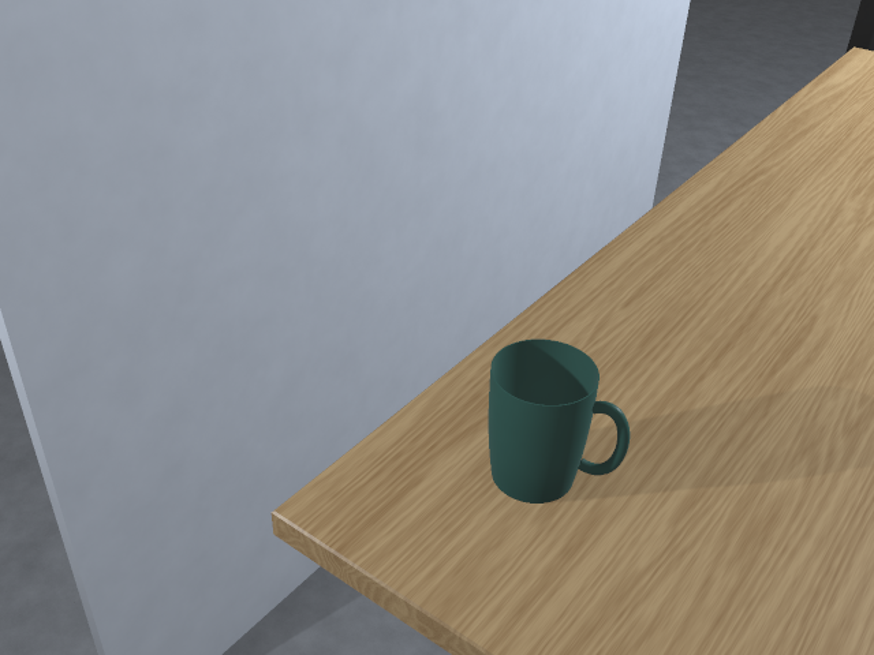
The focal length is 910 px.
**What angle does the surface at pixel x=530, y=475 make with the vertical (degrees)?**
6

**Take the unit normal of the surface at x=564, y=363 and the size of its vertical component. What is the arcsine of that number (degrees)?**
1

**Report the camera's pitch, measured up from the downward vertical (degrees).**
55

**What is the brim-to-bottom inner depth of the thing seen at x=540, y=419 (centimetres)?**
10.5

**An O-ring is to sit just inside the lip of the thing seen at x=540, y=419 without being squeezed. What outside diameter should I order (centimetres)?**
8.4

